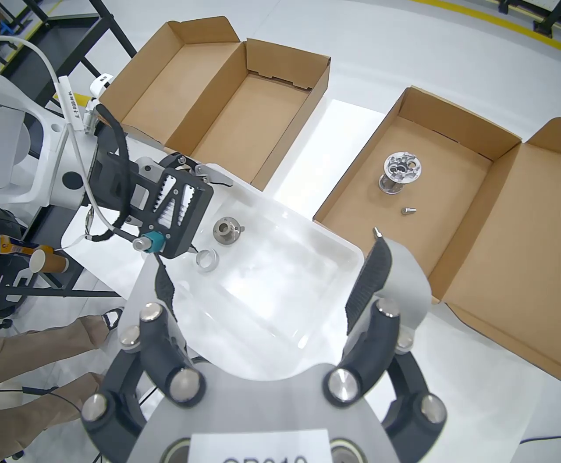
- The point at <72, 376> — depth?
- Maybe 961mm.
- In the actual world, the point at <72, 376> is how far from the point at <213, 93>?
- It's about 1418mm.
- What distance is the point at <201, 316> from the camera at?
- About 391mm from the camera.
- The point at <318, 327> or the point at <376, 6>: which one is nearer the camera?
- The point at <318, 327>, it seems.
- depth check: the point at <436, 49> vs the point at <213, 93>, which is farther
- The point at <436, 49> is more distant.
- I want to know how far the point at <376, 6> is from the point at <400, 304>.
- Best guess: 1906mm.
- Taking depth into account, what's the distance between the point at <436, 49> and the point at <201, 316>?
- About 1679mm, straight-line.
